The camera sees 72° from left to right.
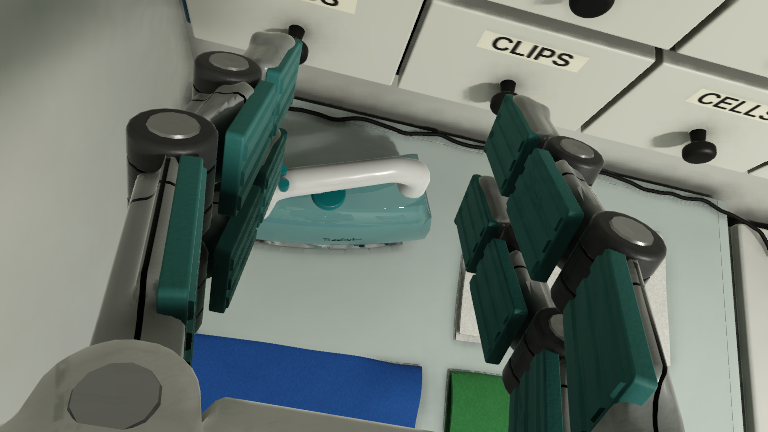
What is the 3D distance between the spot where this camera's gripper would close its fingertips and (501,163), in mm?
32

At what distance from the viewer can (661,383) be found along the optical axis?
0.243ft

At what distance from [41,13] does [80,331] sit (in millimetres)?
317

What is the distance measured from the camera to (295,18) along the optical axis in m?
0.34

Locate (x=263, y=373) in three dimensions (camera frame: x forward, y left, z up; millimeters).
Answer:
(621, 141, -185)

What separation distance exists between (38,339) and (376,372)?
0.35 m

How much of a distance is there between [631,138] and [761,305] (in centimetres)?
60.2

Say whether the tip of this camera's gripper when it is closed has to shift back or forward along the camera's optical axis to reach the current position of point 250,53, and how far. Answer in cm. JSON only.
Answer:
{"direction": "back", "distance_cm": 1.9}

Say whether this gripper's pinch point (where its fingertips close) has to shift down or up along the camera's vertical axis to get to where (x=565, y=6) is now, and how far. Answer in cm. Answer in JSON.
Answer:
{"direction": "up", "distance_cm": 10.5}

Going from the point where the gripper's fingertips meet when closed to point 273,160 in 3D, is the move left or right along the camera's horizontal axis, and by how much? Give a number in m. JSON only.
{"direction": "left", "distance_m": 0.031}

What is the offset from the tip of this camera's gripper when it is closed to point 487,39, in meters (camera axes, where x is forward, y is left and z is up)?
(0.184, -0.065, 0.098)

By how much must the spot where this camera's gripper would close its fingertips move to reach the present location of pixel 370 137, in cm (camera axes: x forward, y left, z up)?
(60.0, 1.9, 9.8)

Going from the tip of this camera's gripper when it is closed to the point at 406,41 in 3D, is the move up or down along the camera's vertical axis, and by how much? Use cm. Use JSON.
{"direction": "up", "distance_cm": 10.1}

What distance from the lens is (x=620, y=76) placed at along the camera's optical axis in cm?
34.6

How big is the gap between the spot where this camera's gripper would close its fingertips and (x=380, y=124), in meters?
0.61

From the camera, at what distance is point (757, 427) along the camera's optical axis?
29.85 inches

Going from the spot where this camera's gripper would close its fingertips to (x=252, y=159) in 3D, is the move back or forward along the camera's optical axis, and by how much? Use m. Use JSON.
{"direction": "back", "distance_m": 0.042}

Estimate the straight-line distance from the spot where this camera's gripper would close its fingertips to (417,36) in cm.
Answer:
21.9

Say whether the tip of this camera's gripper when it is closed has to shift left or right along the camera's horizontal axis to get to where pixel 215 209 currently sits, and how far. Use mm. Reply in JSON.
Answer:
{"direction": "left", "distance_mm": 39}

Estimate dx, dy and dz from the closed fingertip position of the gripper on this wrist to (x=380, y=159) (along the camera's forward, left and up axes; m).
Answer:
(0.434, 0.004, 0.049)
